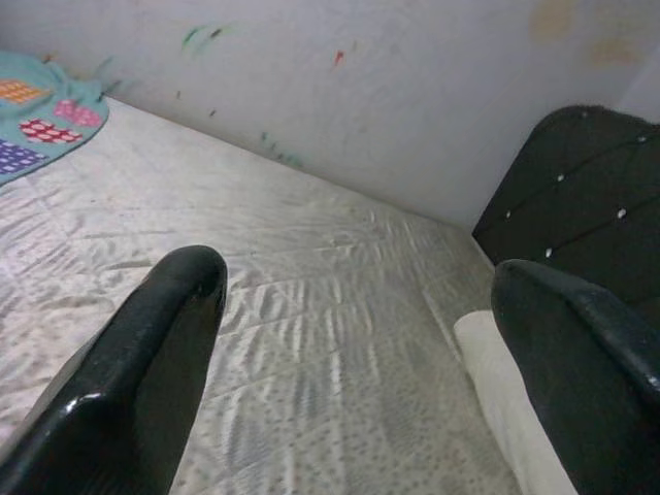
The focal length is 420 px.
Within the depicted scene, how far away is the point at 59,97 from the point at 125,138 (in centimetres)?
22.5

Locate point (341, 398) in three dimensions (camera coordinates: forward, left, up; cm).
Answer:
(60.5, -1.1, -21.7)

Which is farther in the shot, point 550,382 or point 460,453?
point 460,453

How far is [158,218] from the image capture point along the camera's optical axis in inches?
32.51

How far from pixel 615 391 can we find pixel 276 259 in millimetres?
817

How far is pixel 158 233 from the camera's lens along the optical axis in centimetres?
78.0

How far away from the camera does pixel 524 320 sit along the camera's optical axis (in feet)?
0.29

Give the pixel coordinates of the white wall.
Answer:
(392, 93)

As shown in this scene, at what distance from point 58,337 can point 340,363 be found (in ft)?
1.28

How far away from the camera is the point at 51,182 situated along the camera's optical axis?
2.591ft

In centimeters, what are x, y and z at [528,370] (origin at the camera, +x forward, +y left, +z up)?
(8.7, -4.0, -2.5)

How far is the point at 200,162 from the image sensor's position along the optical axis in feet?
3.74

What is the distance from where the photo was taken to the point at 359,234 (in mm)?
1142

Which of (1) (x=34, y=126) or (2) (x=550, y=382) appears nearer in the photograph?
(2) (x=550, y=382)

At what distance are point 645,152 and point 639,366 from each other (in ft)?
3.75

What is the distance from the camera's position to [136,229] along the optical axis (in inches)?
30.08

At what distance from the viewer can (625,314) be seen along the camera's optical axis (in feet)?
0.23

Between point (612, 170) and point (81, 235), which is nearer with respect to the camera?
point (81, 235)
